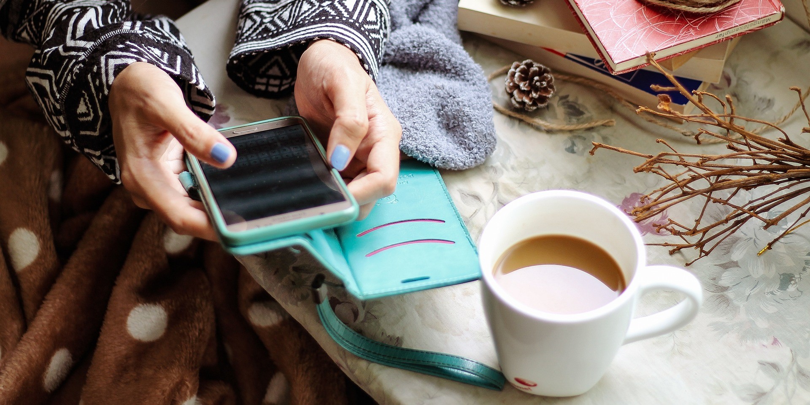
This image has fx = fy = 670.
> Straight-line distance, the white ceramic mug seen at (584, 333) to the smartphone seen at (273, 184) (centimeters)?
19.8 cm
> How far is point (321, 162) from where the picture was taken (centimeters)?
42.2 cm
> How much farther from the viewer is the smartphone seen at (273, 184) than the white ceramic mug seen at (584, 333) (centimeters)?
7.6 cm
